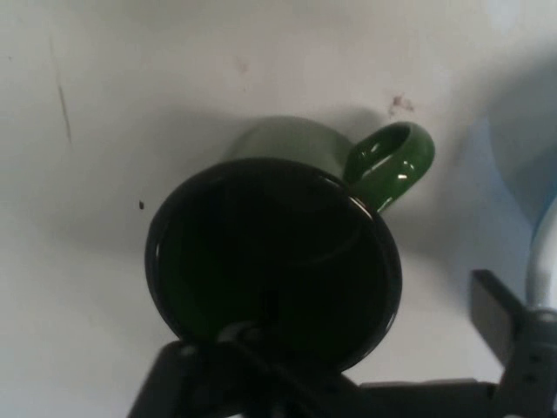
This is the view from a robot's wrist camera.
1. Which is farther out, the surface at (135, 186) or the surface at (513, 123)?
The surface at (135, 186) is the more distant one.
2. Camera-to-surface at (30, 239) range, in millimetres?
Close to 275 millimetres.
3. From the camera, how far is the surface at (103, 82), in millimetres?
Around 232 millimetres.
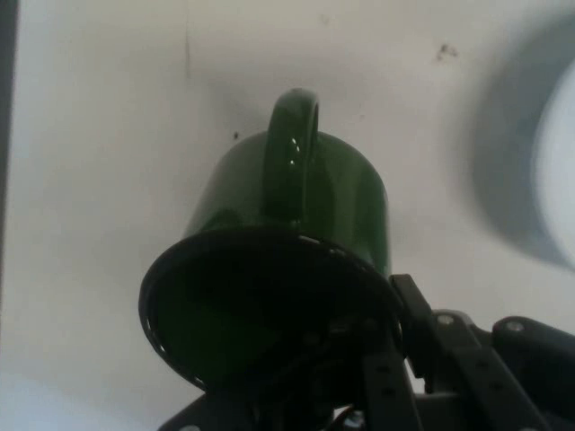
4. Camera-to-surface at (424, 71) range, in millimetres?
Close to 295 millimetres.
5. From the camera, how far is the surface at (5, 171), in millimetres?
Around 391 millimetres.
